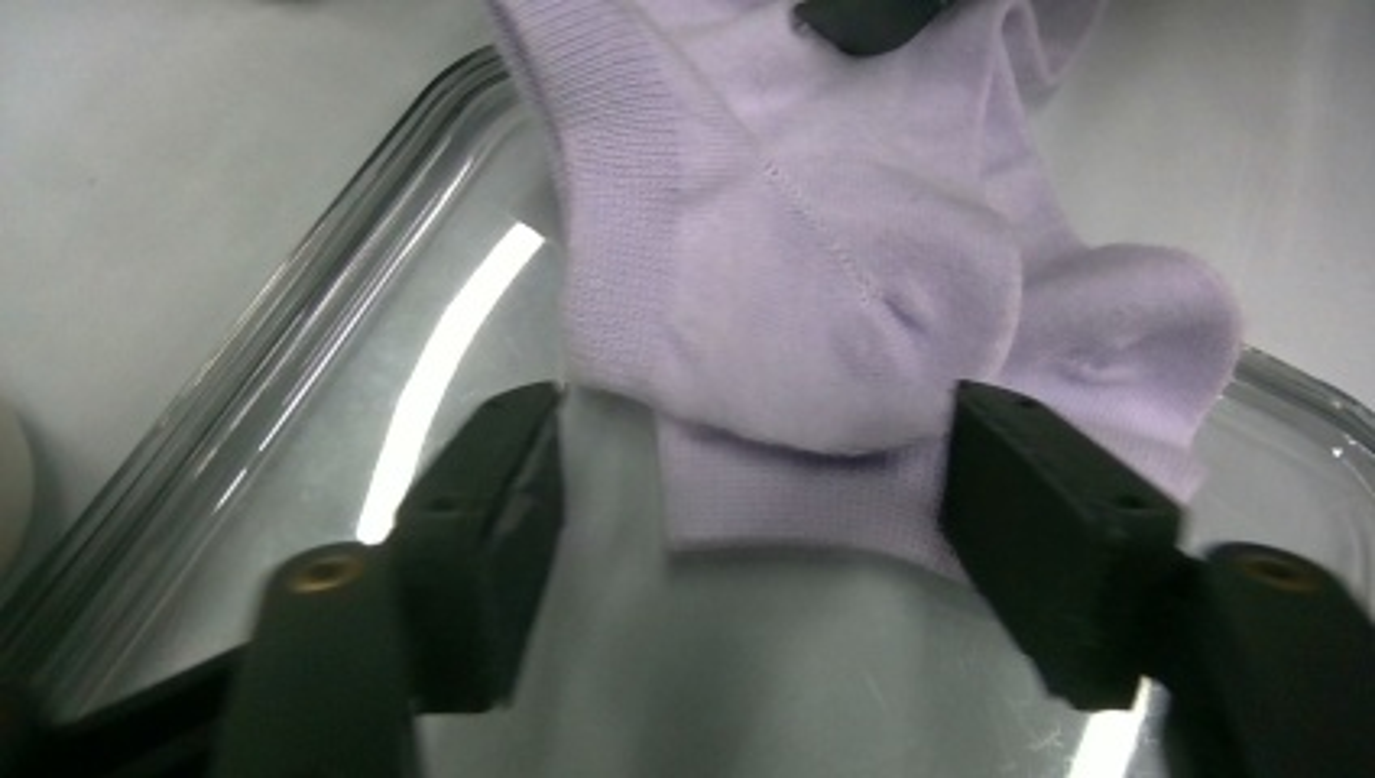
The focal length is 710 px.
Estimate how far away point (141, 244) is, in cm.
11.5
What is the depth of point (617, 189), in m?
0.096
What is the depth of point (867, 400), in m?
0.094
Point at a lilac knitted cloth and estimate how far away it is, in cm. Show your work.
Location: (828, 257)
Endpoints: (569, 286), (1220, 286)
Size in the image = 1220 − 569 = 651 px
Physical size ≈ 8.9 cm
Distance = focal length × physical size ÷ size in the image = 710 × 8.9 ÷ 651 = 9.7 cm
